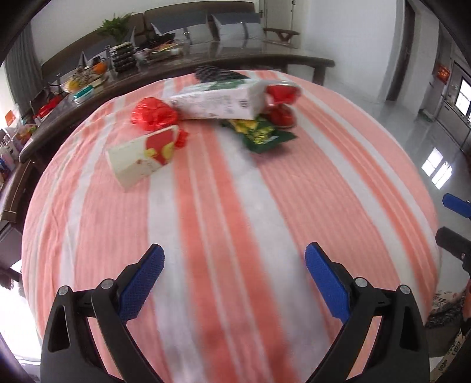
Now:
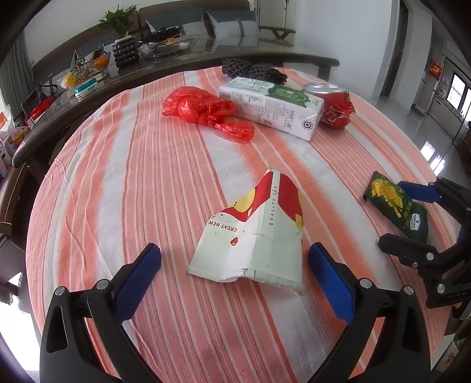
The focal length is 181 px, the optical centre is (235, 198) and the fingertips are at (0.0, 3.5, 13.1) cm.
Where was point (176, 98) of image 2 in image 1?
[138, 109]
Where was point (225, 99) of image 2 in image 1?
[171, 108]
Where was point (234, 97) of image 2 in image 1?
[181, 102]
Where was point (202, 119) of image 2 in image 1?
[152, 127]
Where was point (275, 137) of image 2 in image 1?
[212, 137]
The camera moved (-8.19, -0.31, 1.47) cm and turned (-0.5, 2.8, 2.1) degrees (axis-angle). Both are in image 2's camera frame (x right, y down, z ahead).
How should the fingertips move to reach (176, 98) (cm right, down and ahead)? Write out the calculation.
In image 1: (138, 109)
Lens distortion: too large to triangulate
Depth by eye ~ 18.8 cm
Right of the camera ~ -7.2 cm
Down from the camera ~ -12.2 cm
From the fingertips = (right, down, depth) - fingertips = (-7.2, -12.2, 18.8) - (0.0, 3.5, 13.1) = (-7.2, -15.7, 5.7) cm
Between the fingers? no
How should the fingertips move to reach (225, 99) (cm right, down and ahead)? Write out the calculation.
In image 1: (171, 108)
Lens distortion: too large to triangulate
Depth by eye ~ 17.8 cm
Right of the camera ~ -1.0 cm
Down from the camera ~ -10.9 cm
From the fingertips = (right, down, depth) - fingertips = (-1.0, -10.9, 17.8) - (0.0, 3.5, 13.1) = (-1.0, -14.4, 4.7) cm
Between the fingers? no
